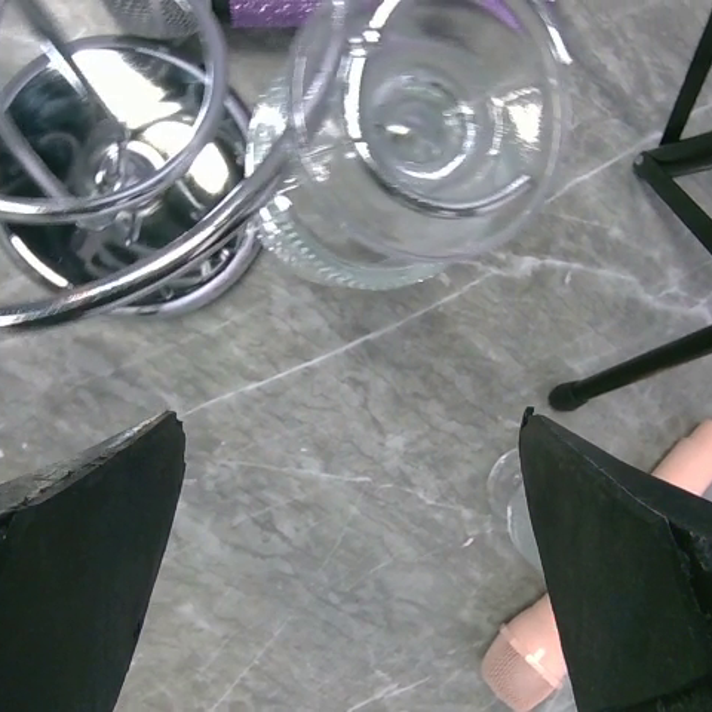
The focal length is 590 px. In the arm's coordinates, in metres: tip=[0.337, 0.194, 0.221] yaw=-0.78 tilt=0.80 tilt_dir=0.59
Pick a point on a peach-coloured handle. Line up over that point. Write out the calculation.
Peach-coloured handle: at (691, 466)
Going straight down, the gripper lands at: (297, 350)
Error right in the picture ≈ 0.261 m
Error up in the picture ≈ -0.082 m
Picture right, in the arm's axes = (cos(yaw), sin(yaw)) = (cos(-0.78), sin(-0.78)) = (0.711, -0.703)
Picture up, in the arm's axes = (-sin(yaw), cos(yaw)) = (0.703, 0.711)
Move = error right × picture right + error up × picture up = 0.261 × (0.711, -0.703) + (-0.082) × (0.703, 0.711) = (0.128, -0.242) m
New position = tip + move = (0.337, 0.194) + (0.128, -0.242) = (0.465, -0.048) m
Length of the move = √(0.128² + (-0.242)²) = 0.274 m
Lined up before the move (within 0.02 m)? 0.274 ≥ 0.02, so no
